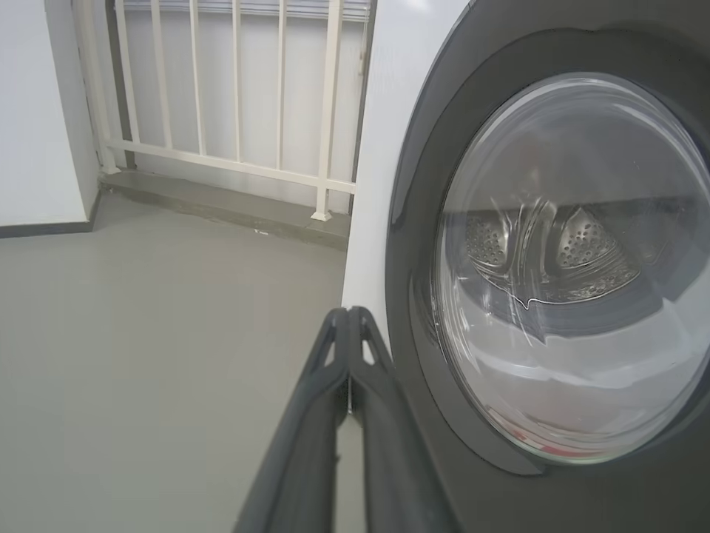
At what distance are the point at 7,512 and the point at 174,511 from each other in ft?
0.845

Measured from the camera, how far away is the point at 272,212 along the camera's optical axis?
146.0 cm

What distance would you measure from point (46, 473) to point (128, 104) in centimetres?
147.7

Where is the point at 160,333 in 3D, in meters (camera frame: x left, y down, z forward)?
(0.490, 0.170, 0.903)

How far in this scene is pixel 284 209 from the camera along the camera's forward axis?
1506 millimetres

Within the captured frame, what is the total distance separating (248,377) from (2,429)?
0.460 metres

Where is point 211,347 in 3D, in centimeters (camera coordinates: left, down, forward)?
(34.9, 19.7, 87.5)

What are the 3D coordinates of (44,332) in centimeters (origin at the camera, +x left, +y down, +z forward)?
(77.6, 16.6, 87.0)

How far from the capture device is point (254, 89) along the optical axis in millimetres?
1338

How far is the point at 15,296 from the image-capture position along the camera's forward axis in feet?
3.224

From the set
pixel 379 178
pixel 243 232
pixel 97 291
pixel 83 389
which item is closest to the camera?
pixel 379 178

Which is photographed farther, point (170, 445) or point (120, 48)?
point (120, 48)

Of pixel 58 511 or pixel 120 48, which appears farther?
pixel 120 48

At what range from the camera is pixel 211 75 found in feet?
4.462

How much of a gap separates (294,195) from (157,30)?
31.22 inches

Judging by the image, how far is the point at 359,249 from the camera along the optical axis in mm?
565

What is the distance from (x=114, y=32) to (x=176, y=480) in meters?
1.651

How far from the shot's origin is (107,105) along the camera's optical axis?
1.516 metres

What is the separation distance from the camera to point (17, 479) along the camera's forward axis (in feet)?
1.857

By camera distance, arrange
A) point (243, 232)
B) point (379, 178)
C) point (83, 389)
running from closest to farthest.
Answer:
point (379, 178)
point (83, 389)
point (243, 232)

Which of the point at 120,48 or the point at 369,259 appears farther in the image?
the point at 120,48

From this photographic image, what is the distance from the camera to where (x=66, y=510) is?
0.535 meters

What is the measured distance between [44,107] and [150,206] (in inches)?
21.90
